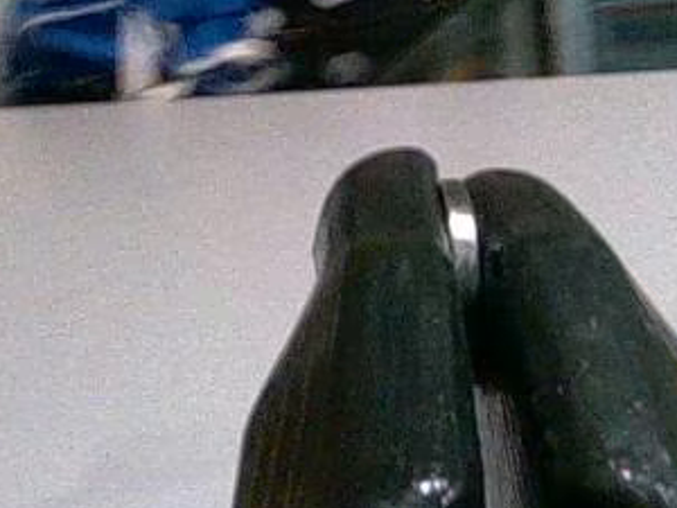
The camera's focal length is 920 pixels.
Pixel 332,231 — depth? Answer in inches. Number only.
3.3
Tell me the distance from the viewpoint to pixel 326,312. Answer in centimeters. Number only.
7.2
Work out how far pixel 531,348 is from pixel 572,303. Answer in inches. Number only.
0.2
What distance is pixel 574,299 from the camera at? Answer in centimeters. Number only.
7.2
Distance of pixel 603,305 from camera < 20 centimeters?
Yes.
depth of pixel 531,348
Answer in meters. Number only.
0.070
